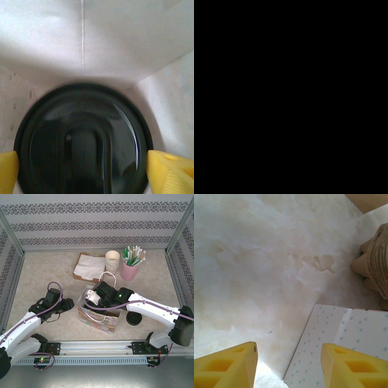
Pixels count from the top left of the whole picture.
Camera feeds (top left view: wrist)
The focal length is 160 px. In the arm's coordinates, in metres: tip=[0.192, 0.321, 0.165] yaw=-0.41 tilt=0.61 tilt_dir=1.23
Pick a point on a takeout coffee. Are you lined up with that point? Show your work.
Takeout coffee: pixel (81, 137)
Going straight down, the gripper lands at: (82, 158)
Gap right in the picture ~ -0.001 m
Gap up in the picture ~ 0.012 m
Picture right, in the arm's axes = (cos(yaw), sin(yaw)) = (cos(-0.41), sin(-0.41)) = (0.917, -0.399)
Picture up, in the arm's axes = (-sin(yaw), cos(yaw)) = (0.399, 0.917)
Move = gap right * picture right + gap up * picture up = -0.001 * (0.917, -0.399) + 0.012 * (0.399, 0.917) = (0.004, 0.011) m
Goal = tip + move = (0.192, 0.321) + (0.004, 0.011) = (0.196, 0.332) m
Distance to move = sqrt(0.004**2 + 0.011**2) = 0.012 m
Lined up (within 0.02 m)? 0.012 < 0.02, so yes
